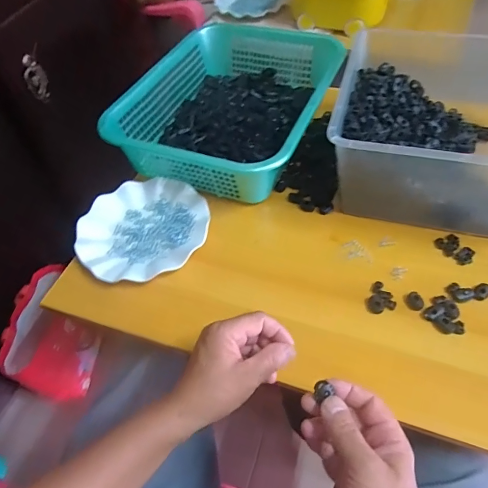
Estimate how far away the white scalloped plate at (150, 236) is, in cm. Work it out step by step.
Endpoints: (76, 228), (209, 228)
Actual size ≈ 19.0 cm
Apparent size = 209 - 76 = 133 px
Focal length ≈ 400 px
Distance from the camera = focal length * actual size / apparent size = 400 * 19.0 / 133 = 57.1 cm
